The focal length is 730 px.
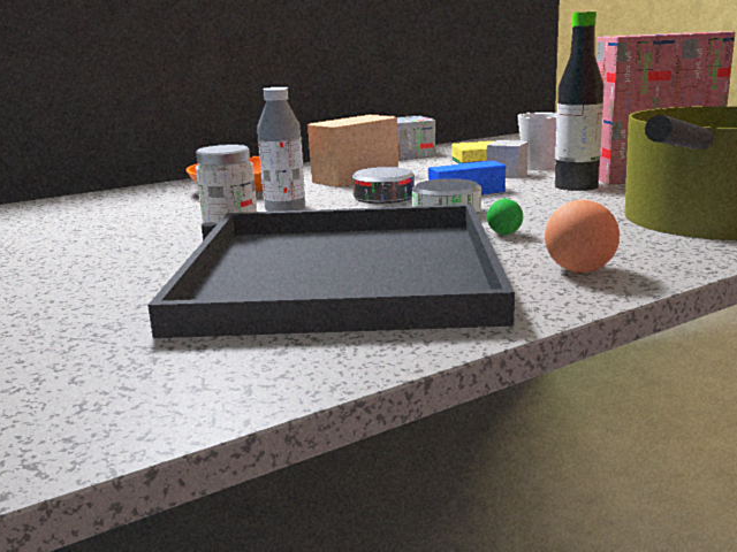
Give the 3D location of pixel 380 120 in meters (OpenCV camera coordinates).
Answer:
(0.018, -0.237, 1.111)

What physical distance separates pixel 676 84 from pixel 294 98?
0.67 meters

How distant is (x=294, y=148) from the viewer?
92.9cm

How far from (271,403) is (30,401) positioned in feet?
0.52

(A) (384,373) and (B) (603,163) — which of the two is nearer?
(A) (384,373)

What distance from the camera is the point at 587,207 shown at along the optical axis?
64.1cm

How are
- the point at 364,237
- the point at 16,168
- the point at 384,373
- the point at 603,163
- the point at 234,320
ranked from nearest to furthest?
the point at 384,373, the point at 234,320, the point at 364,237, the point at 603,163, the point at 16,168

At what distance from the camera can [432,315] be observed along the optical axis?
0.56 m

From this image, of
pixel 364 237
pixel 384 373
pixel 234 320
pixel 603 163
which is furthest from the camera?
pixel 603 163

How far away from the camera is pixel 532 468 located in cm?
144.0

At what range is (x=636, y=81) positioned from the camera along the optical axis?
97.9cm

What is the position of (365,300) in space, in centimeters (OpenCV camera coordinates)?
(-0.2, 1.9, 55.5)

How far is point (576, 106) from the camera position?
95.7 centimetres

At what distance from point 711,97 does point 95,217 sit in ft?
2.79

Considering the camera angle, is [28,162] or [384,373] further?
[28,162]

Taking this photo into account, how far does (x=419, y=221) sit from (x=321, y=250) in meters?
0.13

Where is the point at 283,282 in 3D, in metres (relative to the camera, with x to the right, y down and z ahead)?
(-0.078, 0.006, 0.673)

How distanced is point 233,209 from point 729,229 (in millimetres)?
539

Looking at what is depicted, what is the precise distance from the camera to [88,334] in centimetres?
58.4

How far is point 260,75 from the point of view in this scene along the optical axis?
1.31 meters

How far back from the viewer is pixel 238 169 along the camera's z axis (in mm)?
842

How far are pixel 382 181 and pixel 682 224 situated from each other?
37.4cm
